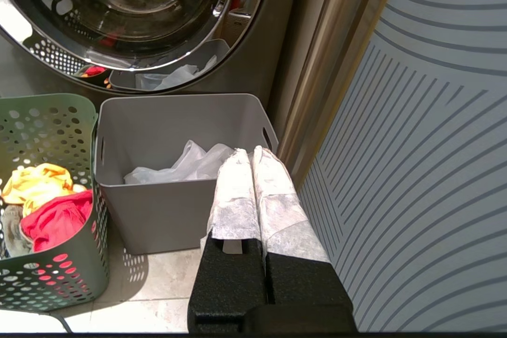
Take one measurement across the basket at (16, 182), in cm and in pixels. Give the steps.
Physical size ≈ 41.7 cm
Edges: (16, 97), (16, 310)
Size in pixels = 310 − 97 = 213 px
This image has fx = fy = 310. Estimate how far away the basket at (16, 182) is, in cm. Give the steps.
Depth = focal length × physical size / size in pixels = 310 × 41.7 / 213 = 60.7 cm
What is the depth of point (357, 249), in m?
0.317
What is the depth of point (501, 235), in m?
0.176
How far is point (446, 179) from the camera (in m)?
0.212
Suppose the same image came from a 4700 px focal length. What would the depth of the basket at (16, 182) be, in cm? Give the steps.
Depth = focal length × physical size / size in pixels = 4700 × 41.7 / 213 = 920.1 cm
